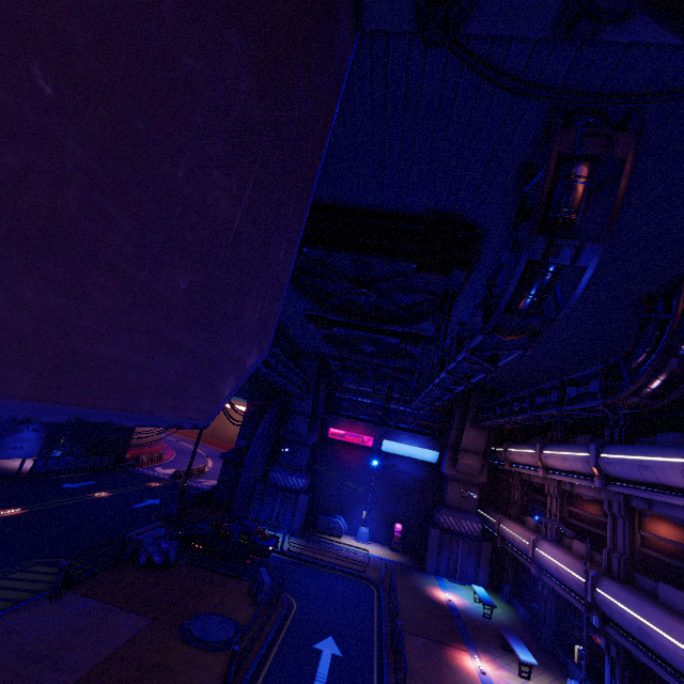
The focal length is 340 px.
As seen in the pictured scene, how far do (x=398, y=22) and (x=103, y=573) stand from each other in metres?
19.7

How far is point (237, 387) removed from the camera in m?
2.70

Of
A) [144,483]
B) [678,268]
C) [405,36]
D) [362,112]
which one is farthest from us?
[144,483]

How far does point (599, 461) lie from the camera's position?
13453 millimetres

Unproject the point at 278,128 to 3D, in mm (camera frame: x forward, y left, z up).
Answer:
(2562, 476, 1598)

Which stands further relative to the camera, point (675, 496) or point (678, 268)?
point (675, 496)

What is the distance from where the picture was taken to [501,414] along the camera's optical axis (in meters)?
19.0

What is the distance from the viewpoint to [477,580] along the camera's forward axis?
73.7 ft

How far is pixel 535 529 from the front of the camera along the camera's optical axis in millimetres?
19328

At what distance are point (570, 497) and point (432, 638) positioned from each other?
937cm

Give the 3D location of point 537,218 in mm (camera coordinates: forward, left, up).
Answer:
(5047, -2878, 1822)

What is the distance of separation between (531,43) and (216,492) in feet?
102

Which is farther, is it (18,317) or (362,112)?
(362,112)

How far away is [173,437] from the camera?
216 feet

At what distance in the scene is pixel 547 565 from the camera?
15.7 meters

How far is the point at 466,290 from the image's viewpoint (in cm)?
1088

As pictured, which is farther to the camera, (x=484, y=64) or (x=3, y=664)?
(x=3, y=664)

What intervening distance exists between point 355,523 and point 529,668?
15330 mm

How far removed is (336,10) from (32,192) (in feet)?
12.1

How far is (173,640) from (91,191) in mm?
14980

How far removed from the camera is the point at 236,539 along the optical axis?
717 inches

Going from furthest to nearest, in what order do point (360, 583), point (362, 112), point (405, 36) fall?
point (360, 583) → point (362, 112) → point (405, 36)

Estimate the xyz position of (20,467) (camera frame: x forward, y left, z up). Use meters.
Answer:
(23.81, 22.36, -8.74)
